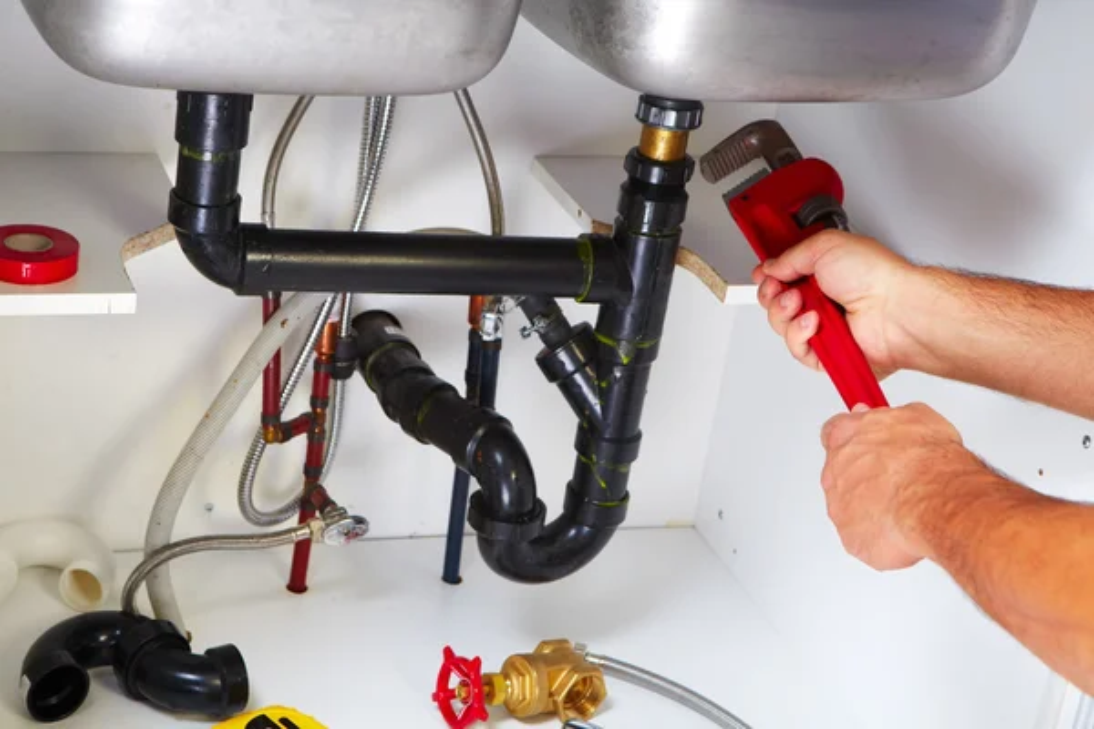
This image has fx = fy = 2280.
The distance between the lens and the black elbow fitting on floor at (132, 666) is 1.77 m.
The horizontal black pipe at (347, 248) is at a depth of 1.58 m.
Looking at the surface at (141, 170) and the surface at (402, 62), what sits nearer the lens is the surface at (402, 62).
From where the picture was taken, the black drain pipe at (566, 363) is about 1.72 m away.
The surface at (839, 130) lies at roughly 1.90 m from the camera.
